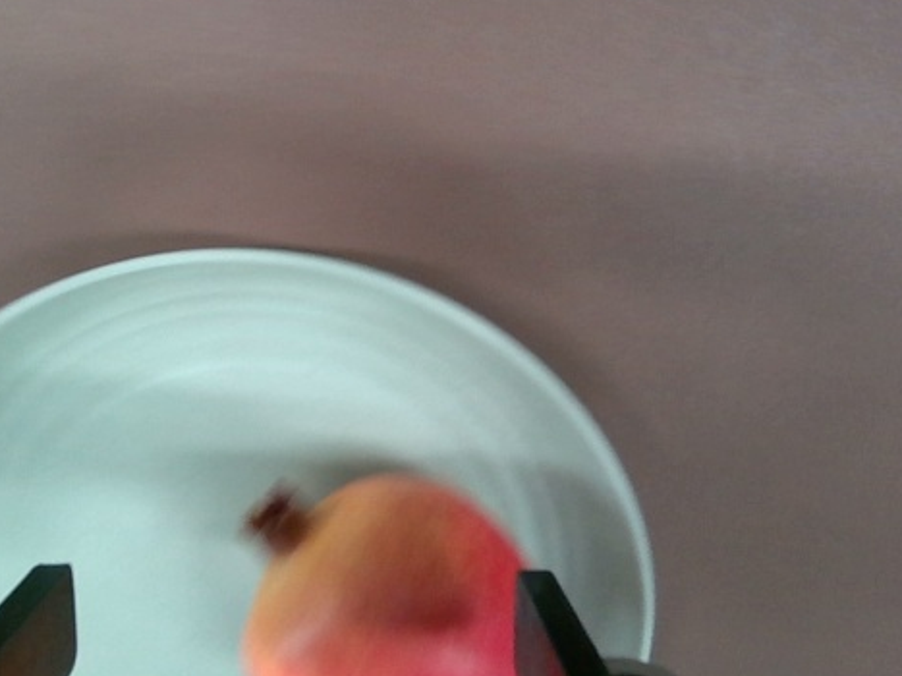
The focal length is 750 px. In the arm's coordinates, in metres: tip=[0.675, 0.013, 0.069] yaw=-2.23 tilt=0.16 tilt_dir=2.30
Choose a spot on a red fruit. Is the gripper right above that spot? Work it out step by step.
Red fruit: at (394, 640)
Where the gripper would land: (308, 535)
Offset right in the picture ≈ 0.021 m
Offset up in the picture ≈ -0.014 m
Picture right, in the arm's axes = (cos(yaw), sin(yaw)) = (cos(-2.23), sin(-2.23)) = (-0.612, -0.790)
Picture up, in the arm's axes = (-sin(yaw), cos(yaw)) = (0.790, -0.612)
Move = offset right * picture right + offset up * picture up = 0.021 * (-0.612, -0.790) + (-0.014) * (0.790, -0.612) = (-0.024, -0.008) m
New position = tip + move = (0.675, 0.013) + (-0.024, -0.008) = (0.651, 0.005) m
Distance to move = sqrt((-0.024)^2 + (-0.008)^2) = 0.025 m
Lined up (within 0.02 m)? 0.025 >= 0.02, so no
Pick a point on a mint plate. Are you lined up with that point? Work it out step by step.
Mint plate: at (76, 408)
Where the gripper would land: (308, 535)
Offset right in the picture ≈ -0.068 m
Offset up in the picture ≈ 0.019 m
Picture right, in the arm's axes = (cos(yaw), sin(yaw)) = (cos(-2.23), sin(-2.23)) = (-0.612, -0.790)
Picture up, in the arm's axes = (-sin(yaw), cos(yaw)) = (0.790, -0.612)
Move = offset right * picture right + offset up * picture up = -0.068 * (-0.612, -0.790) + 0.019 * (0.790, -0.612) = (0.057, 0.042) m
New position = tip + move = (0.675, 0.013) + (0.057, 0.042) = (0.732, 0.055) m
Distance to move = sqrt(0.057^2 + 0.042^2) = 0.071 m
Lined up (within 0.02 m)? 0.071 >= 0.02, so no
